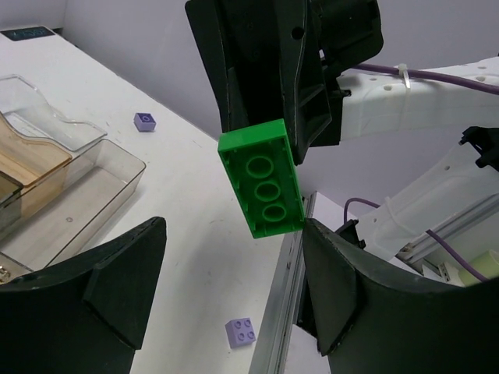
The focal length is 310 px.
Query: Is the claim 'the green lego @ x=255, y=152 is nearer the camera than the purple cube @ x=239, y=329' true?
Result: Yes
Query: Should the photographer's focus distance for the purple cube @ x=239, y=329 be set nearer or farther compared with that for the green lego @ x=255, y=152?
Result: Farther
